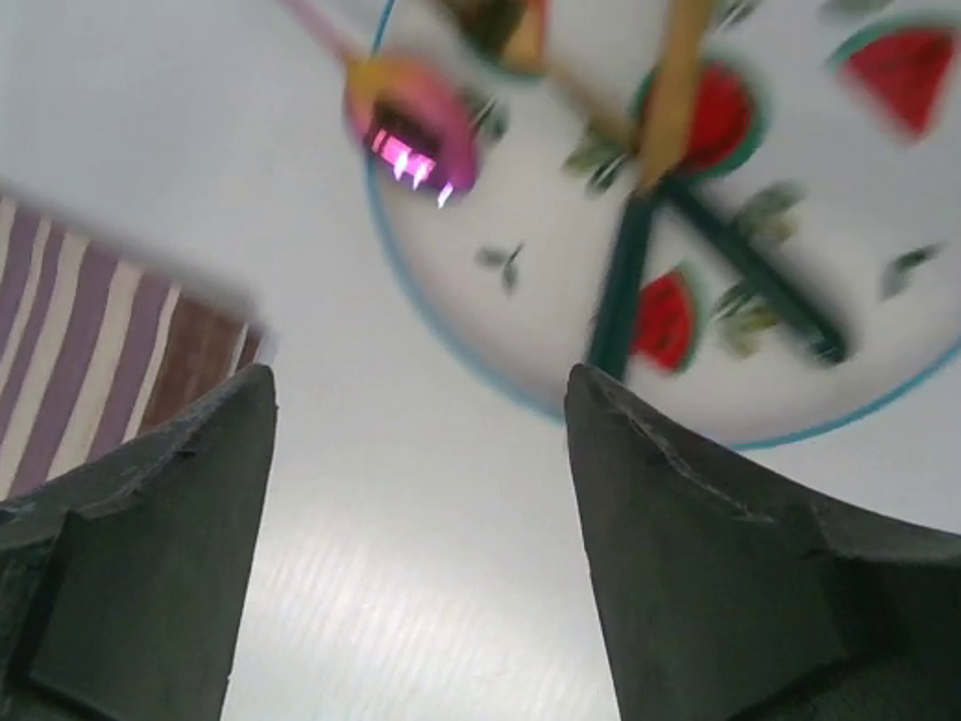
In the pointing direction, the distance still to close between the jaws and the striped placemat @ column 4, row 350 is 9.0 centimeters.
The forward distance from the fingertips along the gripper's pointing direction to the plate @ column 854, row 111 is 10.5 centimeters.
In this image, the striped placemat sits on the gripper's left.
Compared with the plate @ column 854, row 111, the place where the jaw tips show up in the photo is lower.
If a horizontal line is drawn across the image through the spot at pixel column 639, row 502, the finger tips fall above it.
